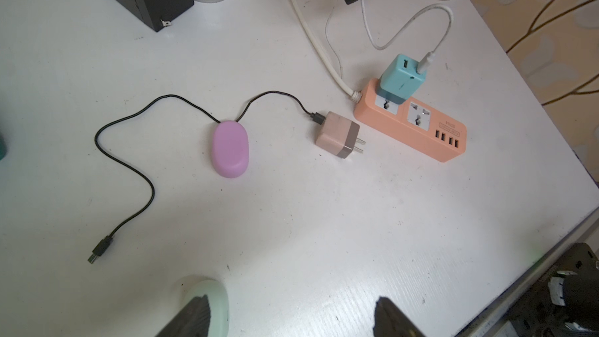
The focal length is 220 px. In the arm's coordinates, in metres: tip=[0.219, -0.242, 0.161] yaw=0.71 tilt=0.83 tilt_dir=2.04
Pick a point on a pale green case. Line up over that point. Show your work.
Pale green case: at (217, 315)
Where the gripper would land: (255, 283)
Gap right in the picture ≈ -0.036 m
Gap up in the picture ≈ -0.028 m
Picture right, in the arm's axes = (cos(yaw), sin(yaw)) = (cos(0.71), sin(0.71)) = (0.758, 0.652)
Picture up, in the arm's axes = (-sin(yaw), cos(yaw)) = (-0.652, 0.758)
Move = gap right × picture right + gap up × picture up = -0.036 × (0.758, 0.652) + (-0.028) × (-0.652, 0.758) = (-0.009, -0.045) m
Target = tip + move = (0.219, -0.242) + (-0.009, -0.045) = (0.210, -0.287) m
Distance to move = √((-0.009)² + (-0.045)²) = 0.046 m
Lined up already (within 0.02 m)? 0.046 ≥ 0.02, so no
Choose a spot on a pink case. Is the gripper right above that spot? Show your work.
Pink case: at (230, 152)
Where the gripper would land: (255, 283)
Gap right in the picture ≈ -0.036 m
Gap up in the picture ≈ 0.122 m
Picture right, in the arm's axes = (cos(yaw), sin(yaw)) = (cos(0.71), sin(0.71)) = (0.758, 0.652)
Picture up, in the arm's axes = (-sin(yaw), cos(yaw)) = (-0.652, 0.758)
Move = gap right × picture right + gap up × picture up = -0.036 × (0.758, 0.652) + 0.122 × (-0.652, 0.758) = (-0.107, 0.069) m
Target = tip + move = (0.219, -0.242) + (-0.107, 0.069) = (0.112, -0.173) m
Distance to move = √((-0.107)² + 0.069²) = 0.127 m
Lined up (within 0.02 m)? 0.127 ≥ 0.02, so no
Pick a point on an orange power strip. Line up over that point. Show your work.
Orange power strip: at (418, 132)
Where the gripper would land: (255, 283)
Gap right in the picture ≈ 0.204 m
Gap up in the picture ≈ 0.173 m
Picture right, in the arm's axes = (cos(yaw), sin(yaw)) = (cos(0.71), sin(0.71)) = (0.758, 0.652)
Picture up, in the arm's axes = (-sin(yaw), cos(yaw)) = (-0.652, 0.758)
Move = gap right × picture right + gap up × picture up = 0.204 × (0.758, 0.652) + 0.173 × (-0.652, 0.758) = (0.042, 0.264) m
Target = tip + move = (0.219, -0.242) + (0.042, 0.264) = (0.261, 0.022) m
Distance to move = √(0.042² + 0.264²) = 0.267 m
Lined up already (within 0.02 m)? 0.267 ≥ 0.02, so no
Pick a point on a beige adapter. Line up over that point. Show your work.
Beige adapter: at (337, 134)
Where the gripper would land: (255, 283)
Gap right in the picture ≈ 0.089 m
Gap up in the picture ≈ 0.159 m
Picture right, in the arm's axes = (cos(yaw), sin(yaw)) = (cos(0.71), sin(0.71)) = (0.758, 0.652)
Picture up, in the arm's axes = (-sin(yaw), cos(yaw)) = (-0.652, 0.758)
Move = gap right × picture right + gap up × picture up = 0.089 × (0.758, 0.652) + 0.159 × (-0.652, 0.758) = (-0.036, 0.179) m
Target = tip + move = (0.219, -0.242) + (-0.036, 0.179) = (0.183, -0.063) m
Distance to move = √((-0.036)² + 0.179²) = 0.183 m
Lined up already (within 0.02 m)? 0.183 ≥ 0.02, so no
